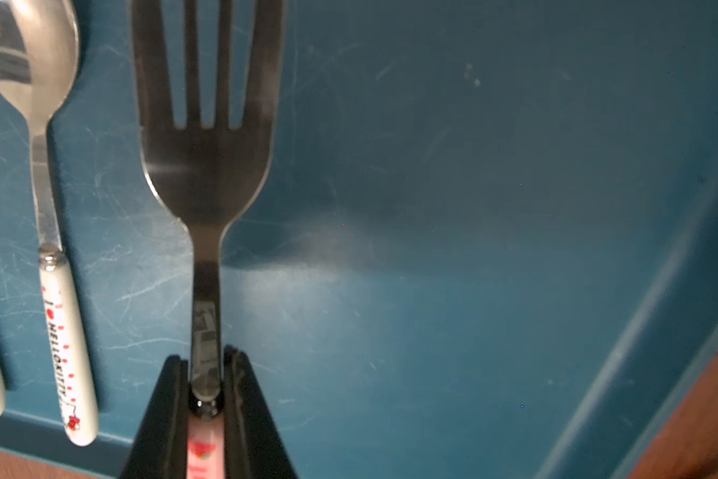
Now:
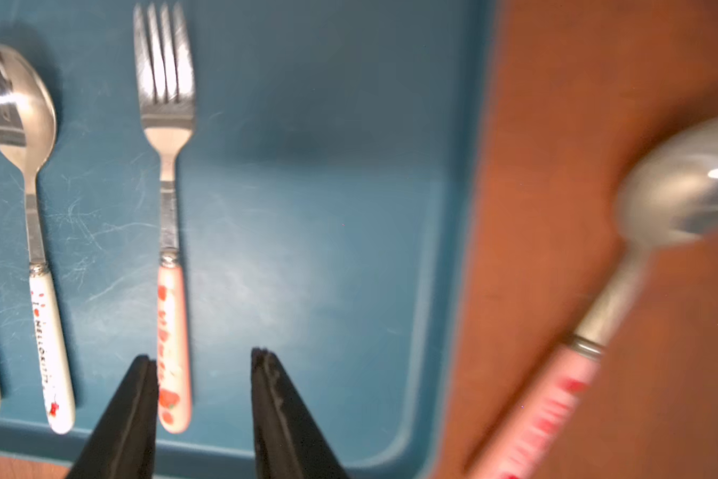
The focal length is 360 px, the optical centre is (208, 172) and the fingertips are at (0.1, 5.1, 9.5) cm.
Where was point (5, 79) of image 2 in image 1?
out of view
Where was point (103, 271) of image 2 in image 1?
[142, 265]
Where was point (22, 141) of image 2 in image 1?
[26, 72]
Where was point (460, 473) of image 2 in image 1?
out of view
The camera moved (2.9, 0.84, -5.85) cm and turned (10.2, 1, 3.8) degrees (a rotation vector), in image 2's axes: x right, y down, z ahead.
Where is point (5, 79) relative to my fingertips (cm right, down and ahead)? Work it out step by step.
Match in image 1: out of view, so can't triangulate
Depth ~ 15.1 cm
Right of the camera ~ -8.5 cm
Down from the camera ~ -3.6 cm
Offset = (right, down, depth) - fingertips = (-8.5, -3.6, 15.1) - (0.1, 5.1, 9.5) = (-8.6, -8.7, 5.6) cm
Between the fingers? no
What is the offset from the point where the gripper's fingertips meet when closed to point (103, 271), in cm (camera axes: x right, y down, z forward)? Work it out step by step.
Match in image 1: (142, 265)
Lens distortion: small
With the camera's turn undone = (142, 265) rotated by (-10.2, -1, -3.8) degrees = (140, 343)
Shift in y = 343 - 271 = 72 px
Pixels from centre = 343 - 172 = 171 px
Depth = (focal length * move down - pixels from centre * move ahead) / shift = (360 * 0.84 - 171 * (-5.85)) / 72 = (302.4 - (-1000.35)) / 72 = 1302.75 / 72 = 18.1 cm
Right of the camera ~ -5.3 cm
Down from the camera ~ 4.6 cm
Offset = (right, down, depth) - fingertips = (-5.3, 4.6, 18.1) - (0.1, 5.1, 9.5) = (-5.4, -0.5, 8.6) cm
Between the fingers? no
